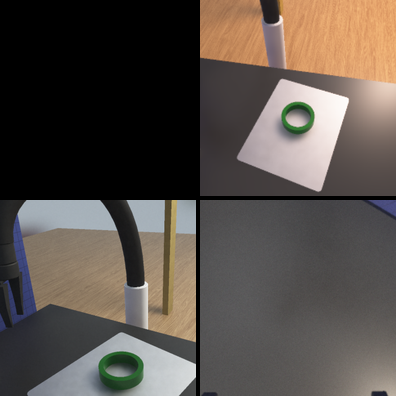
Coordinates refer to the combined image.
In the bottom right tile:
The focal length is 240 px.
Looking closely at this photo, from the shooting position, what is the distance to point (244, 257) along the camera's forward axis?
0.153m

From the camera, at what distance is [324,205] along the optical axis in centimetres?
14.1

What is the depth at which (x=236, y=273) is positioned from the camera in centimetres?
15.6

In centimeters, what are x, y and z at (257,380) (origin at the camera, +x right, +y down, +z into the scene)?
(-3.1, 6.4, 17.7)

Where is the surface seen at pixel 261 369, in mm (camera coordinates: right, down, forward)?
(-28, 54, 174)

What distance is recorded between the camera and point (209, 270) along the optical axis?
157mm

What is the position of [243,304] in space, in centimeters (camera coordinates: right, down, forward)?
(-3.7, 0.5, 16.1)

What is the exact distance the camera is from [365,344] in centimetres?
16.1

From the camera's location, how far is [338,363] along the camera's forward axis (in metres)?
0.167

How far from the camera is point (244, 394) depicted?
181 mm

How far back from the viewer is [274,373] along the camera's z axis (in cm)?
17.4

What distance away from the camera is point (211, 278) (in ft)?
0.520
